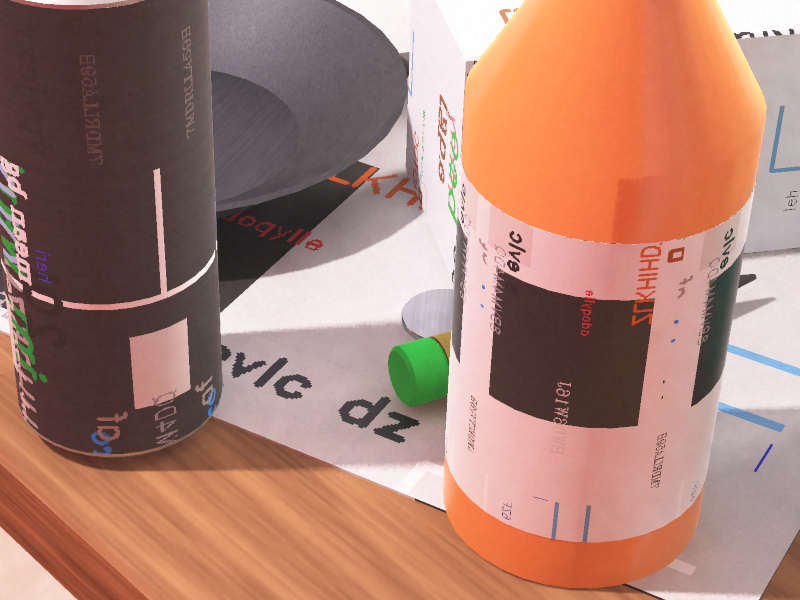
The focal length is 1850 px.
From where the picture was taken, point x=386, y=248 is about five hundred forty-eight millimetres away.
The scene depth at point x=735, y=281 is four hundred six millimetres.
Looking through the camera, point x=636, y=211 is about three hundred seventy-three millimetres away.
The camera is separated from point x=144, y=401 by four hundred fifty-five millimetres.
The distance between the lens and point x=56, y=403 is four hundred fifty-seven millimetres.
